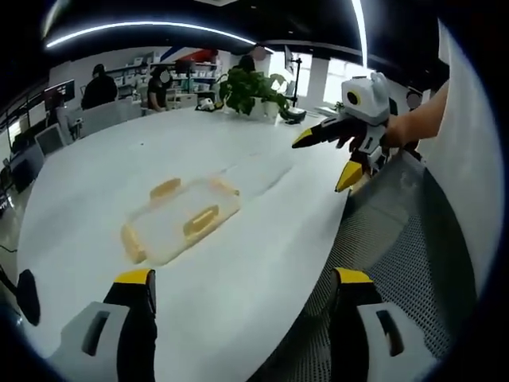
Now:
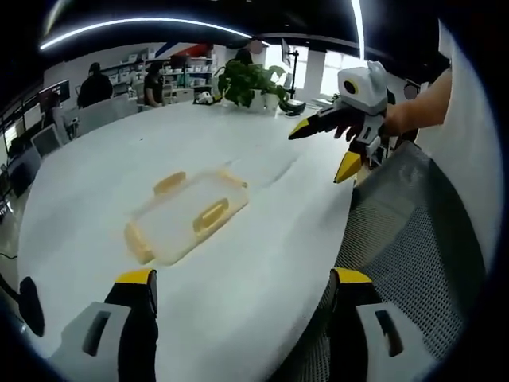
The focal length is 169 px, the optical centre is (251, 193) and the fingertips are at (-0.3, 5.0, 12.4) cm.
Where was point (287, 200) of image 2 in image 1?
[279, 208]
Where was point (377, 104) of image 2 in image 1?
[379, 115]
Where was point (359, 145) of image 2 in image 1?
[361, 155]
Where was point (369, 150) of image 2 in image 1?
[370, 160]
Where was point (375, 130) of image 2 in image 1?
[377, 140]
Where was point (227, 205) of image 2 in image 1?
[217, 212]
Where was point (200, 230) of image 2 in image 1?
[189, 234]
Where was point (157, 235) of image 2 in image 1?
[151, 238]
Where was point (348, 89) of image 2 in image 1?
[351, 100]
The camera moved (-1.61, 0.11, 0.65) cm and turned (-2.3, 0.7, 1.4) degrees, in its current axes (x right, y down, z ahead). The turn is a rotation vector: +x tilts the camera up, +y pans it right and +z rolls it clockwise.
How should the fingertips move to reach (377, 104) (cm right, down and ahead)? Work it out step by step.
Match in image 1: (379, 115)
Lens distortion: too large to triangulate
Depth ≈ 17.3 cm
Right of the camera ≈ 18.8 cm
Down from the camera ≈ -13.2 cm
From the fingertips = (right, down, depth) − fingertips = (18.8, -13.2, 17.3) − (-0.3, 5.0, 12.4) = (19.1, -18.2, 4.9) cm
Between the fingers? no
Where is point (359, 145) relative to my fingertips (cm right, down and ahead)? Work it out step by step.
Match in image 1: (361, 155)
Lens distortion: too large to triangulate
Depth ≈ 20.0 cm
Right of the camera ≈ 15.6 cm
Down from the camera ≈ -6.9 cm
From the fingertips = (right, down, depth) − fingertips = (15.6, -6.9, 20.0) − (-0.3, 5.0, 12.4) = (15.9, -11.9, 7.6) cm
Between the fingers? no
